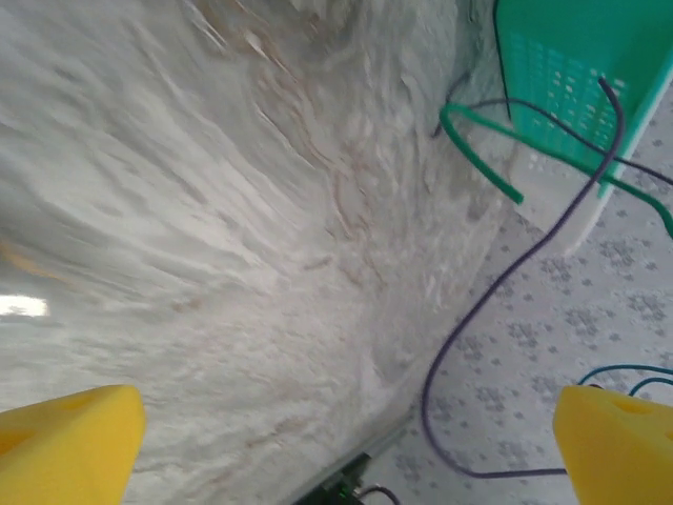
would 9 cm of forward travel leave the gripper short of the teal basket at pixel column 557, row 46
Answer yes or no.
yes
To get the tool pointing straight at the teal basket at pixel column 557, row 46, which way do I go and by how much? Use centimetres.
right 12.3, up 7.8
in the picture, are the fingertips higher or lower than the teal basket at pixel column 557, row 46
lower
